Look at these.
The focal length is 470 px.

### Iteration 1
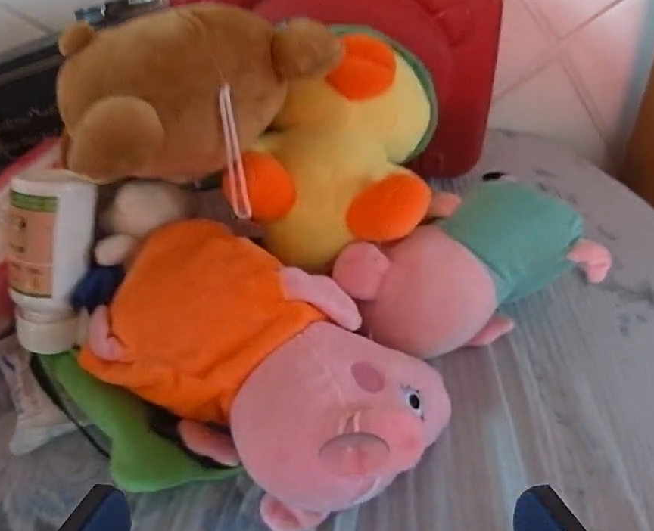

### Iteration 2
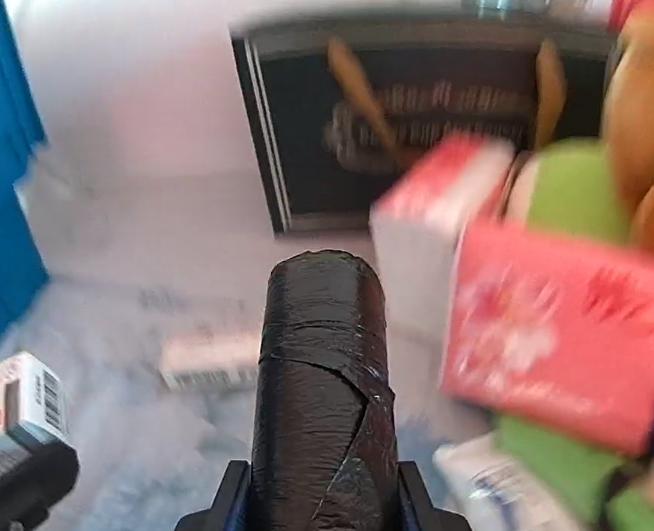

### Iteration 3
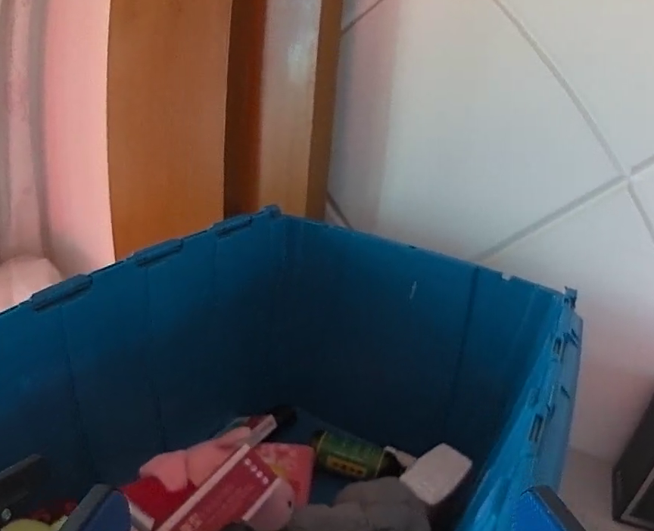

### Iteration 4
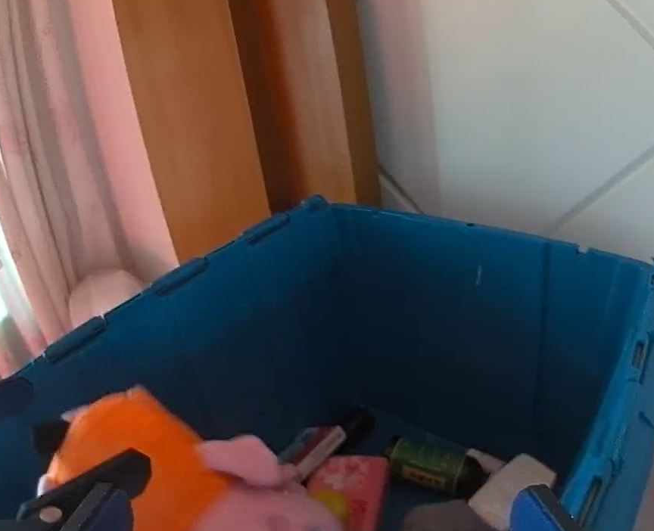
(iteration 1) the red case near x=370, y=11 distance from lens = 354 mm.
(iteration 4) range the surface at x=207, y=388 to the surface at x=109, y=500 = 386 mm.
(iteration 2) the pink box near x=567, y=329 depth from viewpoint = 180 mm.
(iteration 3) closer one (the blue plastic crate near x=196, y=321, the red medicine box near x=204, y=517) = The red medicine box.
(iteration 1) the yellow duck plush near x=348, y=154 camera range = 284 mm.
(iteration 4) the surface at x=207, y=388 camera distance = 462 mm.
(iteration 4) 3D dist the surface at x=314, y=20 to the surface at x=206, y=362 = 439 mm.
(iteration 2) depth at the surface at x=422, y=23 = 271 mm.
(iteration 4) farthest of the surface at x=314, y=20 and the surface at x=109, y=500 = The surface at x=314, y=20.
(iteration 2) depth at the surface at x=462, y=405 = 235 mm.
